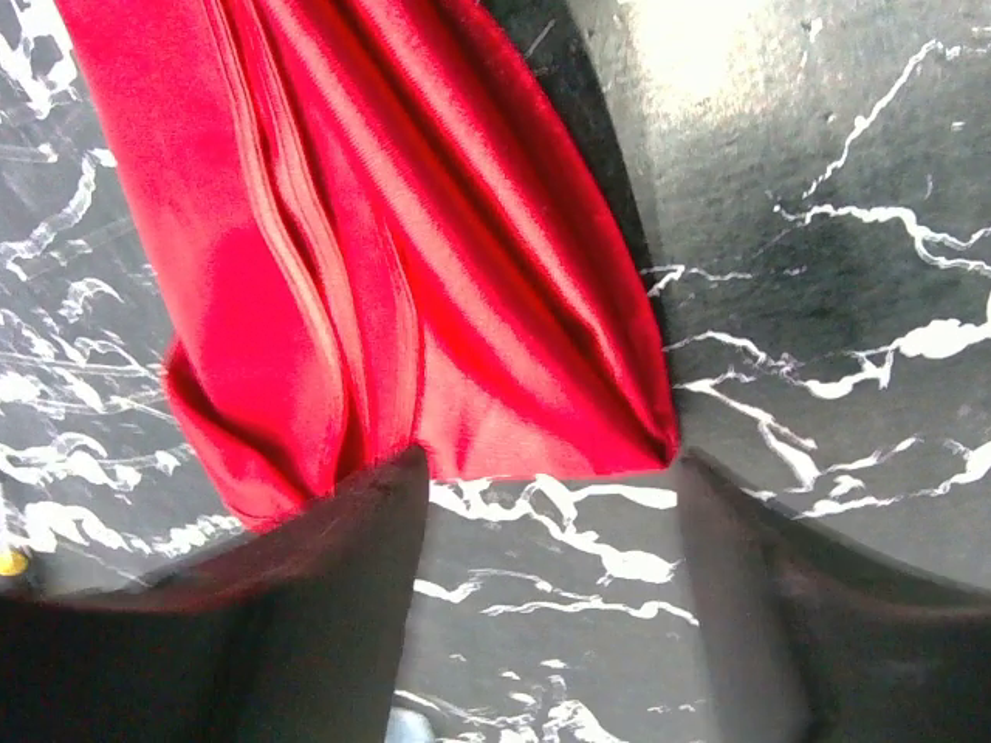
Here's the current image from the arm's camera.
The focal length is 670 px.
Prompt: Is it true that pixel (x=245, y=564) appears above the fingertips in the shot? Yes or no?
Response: no

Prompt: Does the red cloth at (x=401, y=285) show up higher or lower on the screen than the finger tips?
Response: higher

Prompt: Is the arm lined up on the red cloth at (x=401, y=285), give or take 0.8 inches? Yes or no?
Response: no

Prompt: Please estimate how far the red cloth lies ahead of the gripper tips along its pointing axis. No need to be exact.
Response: 2 inches

